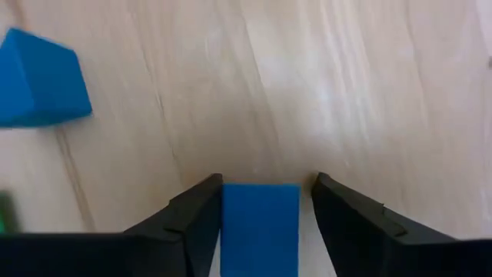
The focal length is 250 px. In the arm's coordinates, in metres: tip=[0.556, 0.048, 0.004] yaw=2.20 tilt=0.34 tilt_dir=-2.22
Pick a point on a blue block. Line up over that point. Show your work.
Blue block: pixel (260, 224)
Going straight down, the gripper lands at: (270, 181)
Error right in the picture ≈ -0.002 m
Error up in the picture ≈ -0.012 m
Picture right, in the arm's axes = (cos(yaw), sin(yaw)) = (cos(2.20), sin(2.20)) = (-0.589, 0.808)
Picture up, in the arm's axes = (-sin(yaw), cos(yaw)) = (-0.808, -0.589)
Move = error right × picture right + error up × picture up = -0.002 × (-0.589, 0.808) + (-0.012) × (-0.808, -0.589) = (0.011, 0.005) m
New position = tip + move = (0.556, 0.048) + (0.011, 0.005) = (0.567, 0.053) m
Length of the move = √(0.011² + 0.005²) = 0.012 m
Lined up before the move (within 0.02 m)? 0.012 < 0.02, so yes
